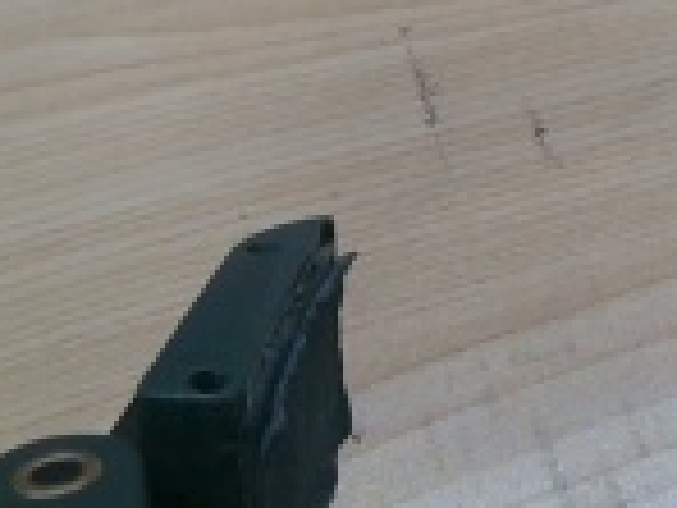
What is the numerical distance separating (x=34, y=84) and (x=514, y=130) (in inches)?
4.33

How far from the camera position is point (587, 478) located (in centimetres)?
17.0

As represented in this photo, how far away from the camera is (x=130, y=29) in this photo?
0.788ft

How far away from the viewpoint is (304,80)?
0.737 ft

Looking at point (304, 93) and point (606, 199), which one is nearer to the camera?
point (606, 199)

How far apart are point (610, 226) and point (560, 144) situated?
0.023 metres

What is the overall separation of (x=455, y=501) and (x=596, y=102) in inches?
3.60

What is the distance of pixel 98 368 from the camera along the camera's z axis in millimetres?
197

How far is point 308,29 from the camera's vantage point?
23.2cm

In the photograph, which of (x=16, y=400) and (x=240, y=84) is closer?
(x=16, y=400)

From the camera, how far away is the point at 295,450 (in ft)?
0.269

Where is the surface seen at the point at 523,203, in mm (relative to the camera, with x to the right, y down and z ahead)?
(38, -10, 200)

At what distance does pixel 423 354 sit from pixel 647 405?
0.139ft

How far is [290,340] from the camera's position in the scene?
0.083 meters

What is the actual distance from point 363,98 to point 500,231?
1.80 inches

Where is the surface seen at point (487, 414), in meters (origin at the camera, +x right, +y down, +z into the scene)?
(0.027, 0.029, 0.179)

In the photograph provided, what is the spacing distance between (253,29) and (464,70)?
51 mm

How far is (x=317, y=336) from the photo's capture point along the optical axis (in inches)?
3.44

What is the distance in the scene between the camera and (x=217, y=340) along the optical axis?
8.0 centimetres

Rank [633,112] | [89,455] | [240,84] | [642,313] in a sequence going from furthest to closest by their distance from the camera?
[240,84], [633,112], [642,313], [89,455]

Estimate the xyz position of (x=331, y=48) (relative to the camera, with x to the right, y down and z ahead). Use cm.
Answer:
(-0.1, -4.7, 22.8)

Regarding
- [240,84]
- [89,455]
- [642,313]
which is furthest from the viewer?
[240,84]

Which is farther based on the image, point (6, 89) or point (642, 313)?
point (6, 89)
